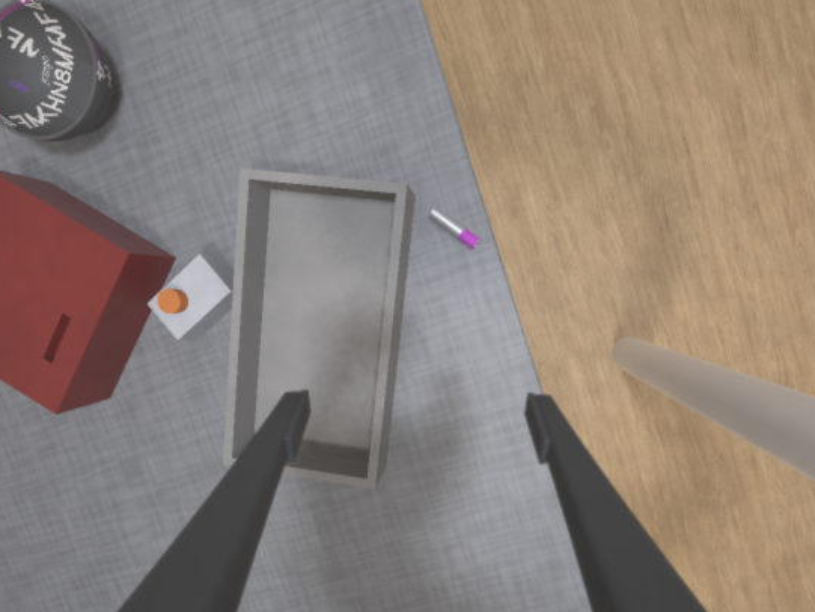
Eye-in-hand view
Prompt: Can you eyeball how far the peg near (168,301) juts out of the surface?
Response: 1.1 centimetres

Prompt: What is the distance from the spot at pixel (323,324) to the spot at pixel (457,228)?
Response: 13.6 centimetres

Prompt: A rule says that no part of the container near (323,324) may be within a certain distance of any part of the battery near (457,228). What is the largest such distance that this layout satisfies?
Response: 1.3 centimetres

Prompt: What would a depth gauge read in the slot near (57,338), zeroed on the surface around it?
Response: 1.0 centimetres

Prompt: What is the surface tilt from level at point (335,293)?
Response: 0°

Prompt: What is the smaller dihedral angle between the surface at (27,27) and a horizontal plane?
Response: 64°

